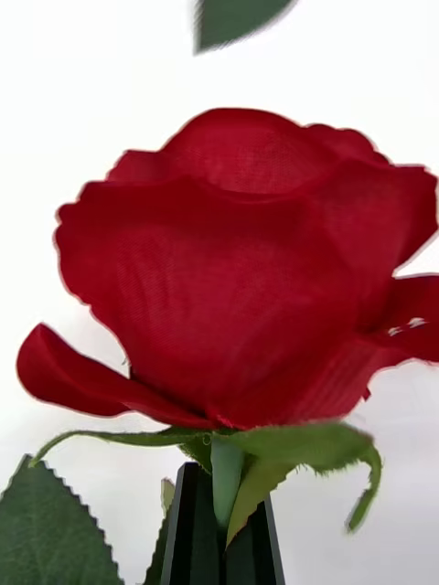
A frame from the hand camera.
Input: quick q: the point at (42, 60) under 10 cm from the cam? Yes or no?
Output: No.
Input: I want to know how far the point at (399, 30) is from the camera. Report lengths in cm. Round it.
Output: 16 cm.
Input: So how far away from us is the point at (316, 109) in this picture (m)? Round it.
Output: 0.17 m.
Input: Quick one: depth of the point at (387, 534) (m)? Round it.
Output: 0.15 m.
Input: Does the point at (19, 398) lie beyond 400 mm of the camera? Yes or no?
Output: No.
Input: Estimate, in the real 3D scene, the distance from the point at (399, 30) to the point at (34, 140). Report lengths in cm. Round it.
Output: 18 cm.
